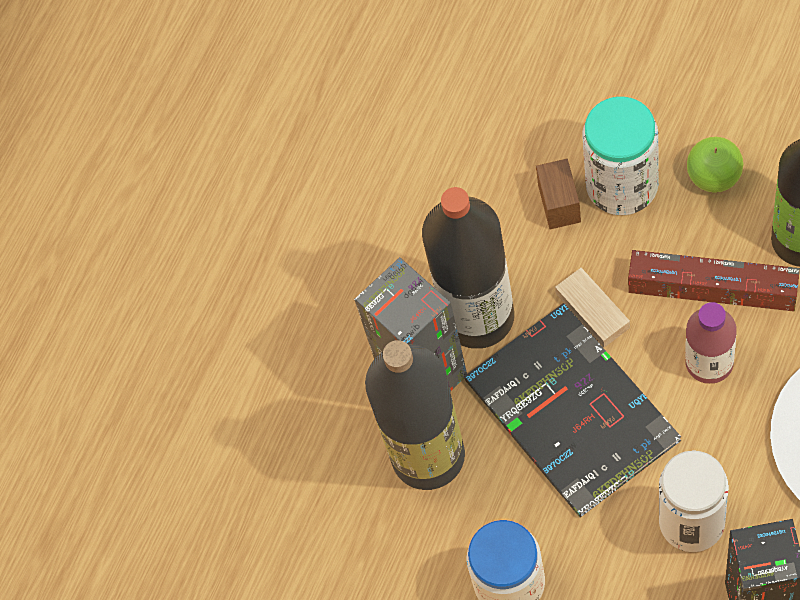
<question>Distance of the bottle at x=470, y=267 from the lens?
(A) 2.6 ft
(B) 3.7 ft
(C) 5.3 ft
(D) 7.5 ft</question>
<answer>(D) 7.5 ft</answer>
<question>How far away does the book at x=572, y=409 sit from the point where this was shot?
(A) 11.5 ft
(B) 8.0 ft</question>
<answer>(B) 8.0 ft</answer>
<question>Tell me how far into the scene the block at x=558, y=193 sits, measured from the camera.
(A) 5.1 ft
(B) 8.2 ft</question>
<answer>(B) 8.2 ft</answer>
